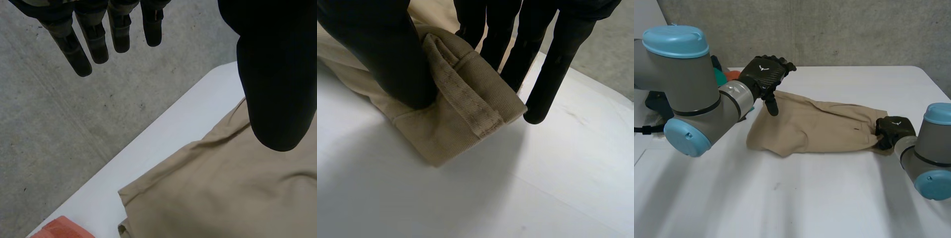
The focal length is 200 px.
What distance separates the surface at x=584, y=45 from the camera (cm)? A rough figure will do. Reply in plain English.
The depth of the surface at x=584, y=45 is 54cm.
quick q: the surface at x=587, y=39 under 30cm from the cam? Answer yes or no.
no
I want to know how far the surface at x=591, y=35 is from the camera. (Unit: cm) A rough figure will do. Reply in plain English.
The surface at x=591, y=35 lies at roughly 52cm from the camera.
